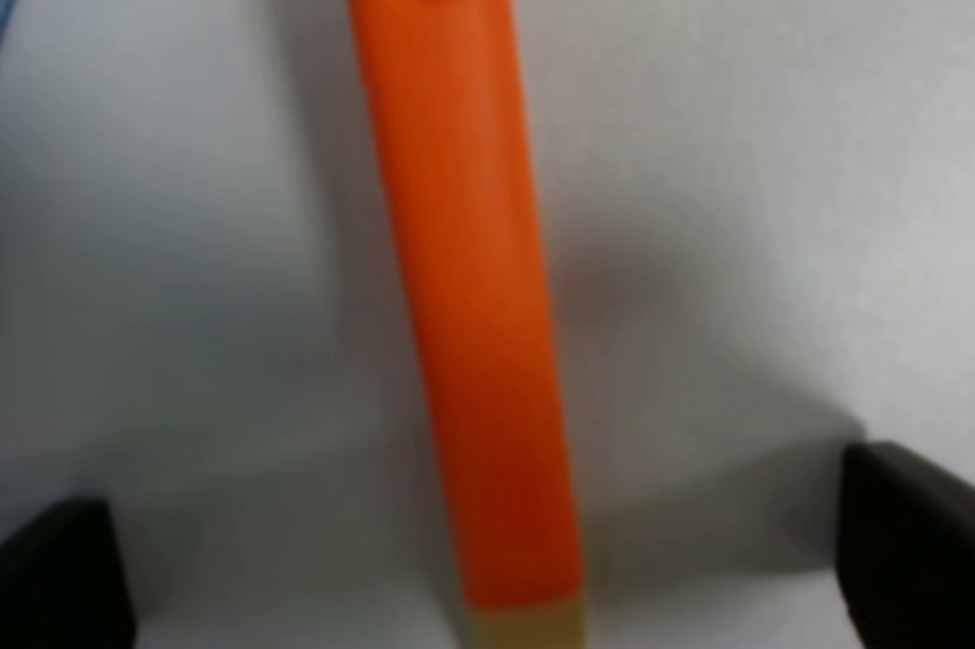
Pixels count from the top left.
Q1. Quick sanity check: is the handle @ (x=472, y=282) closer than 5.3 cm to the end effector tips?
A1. yes

